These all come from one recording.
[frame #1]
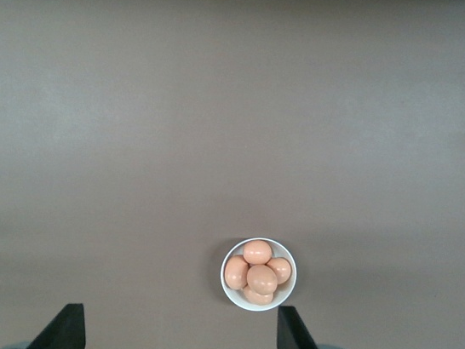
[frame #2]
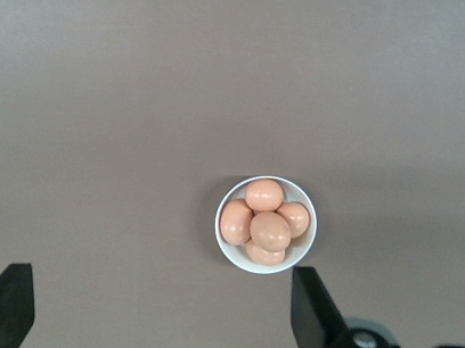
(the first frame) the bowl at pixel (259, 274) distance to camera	49.9 cm
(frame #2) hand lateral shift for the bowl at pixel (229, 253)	Right 5.4 cm
